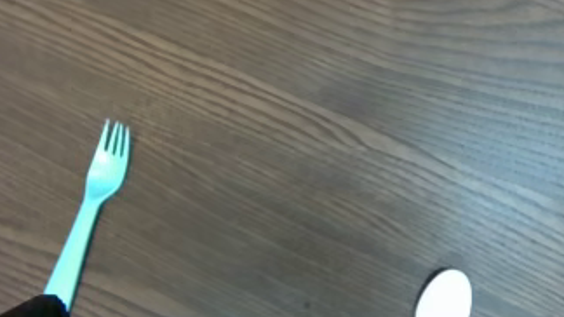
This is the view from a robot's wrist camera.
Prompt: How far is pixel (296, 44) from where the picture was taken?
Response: 39.3 centimeters

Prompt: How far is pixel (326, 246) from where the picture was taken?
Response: 38.2 centimeters

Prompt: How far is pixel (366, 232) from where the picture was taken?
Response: 37.7 centimeters

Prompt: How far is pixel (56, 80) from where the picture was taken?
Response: 42.8 centimeters

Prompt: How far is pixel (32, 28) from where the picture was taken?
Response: 43.4 centimeters

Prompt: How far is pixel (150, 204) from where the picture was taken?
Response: 40.9 centimeters

